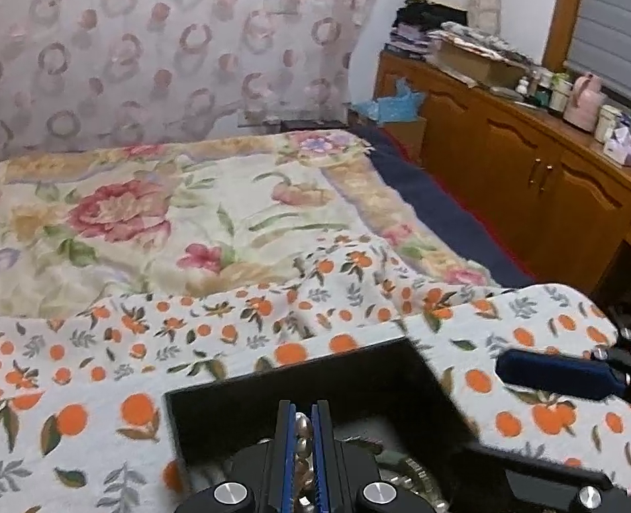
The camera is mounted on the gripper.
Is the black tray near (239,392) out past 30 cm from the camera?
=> No
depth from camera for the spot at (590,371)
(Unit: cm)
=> 13.8 cm
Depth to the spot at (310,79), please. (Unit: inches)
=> 76.0 in
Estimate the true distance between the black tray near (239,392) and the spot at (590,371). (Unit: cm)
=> 15.6 cm
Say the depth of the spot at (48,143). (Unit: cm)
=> 154.8 cm
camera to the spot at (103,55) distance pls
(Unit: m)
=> 1.461 m
